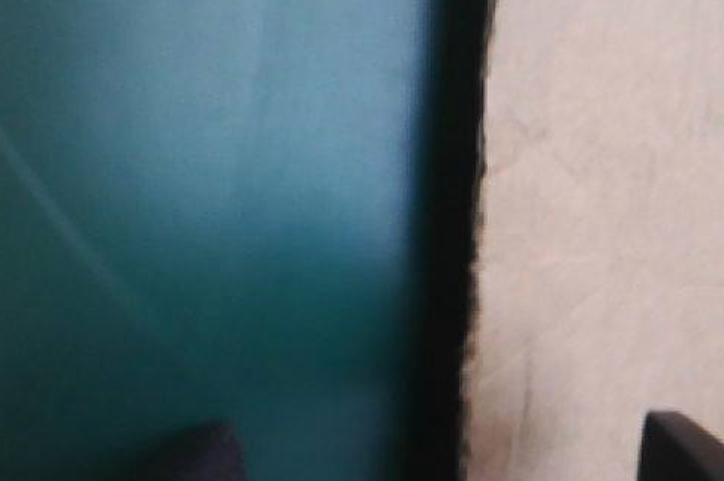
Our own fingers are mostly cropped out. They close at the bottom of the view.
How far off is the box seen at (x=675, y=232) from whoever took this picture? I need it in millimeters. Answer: 161 mm
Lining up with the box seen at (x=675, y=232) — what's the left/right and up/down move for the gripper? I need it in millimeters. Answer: right by 52 mm; up by 25 mm
